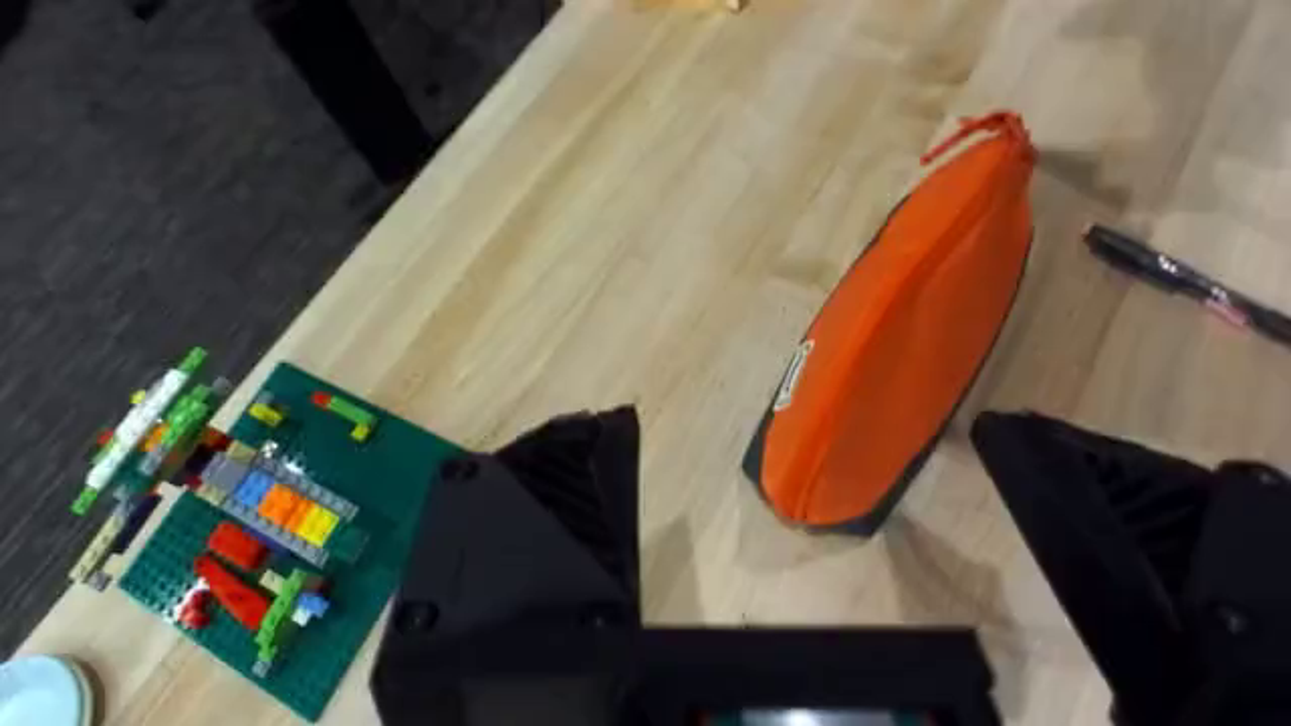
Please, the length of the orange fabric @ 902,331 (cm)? around 22 cm
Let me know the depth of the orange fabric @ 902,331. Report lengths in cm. It's about 33 cm away.
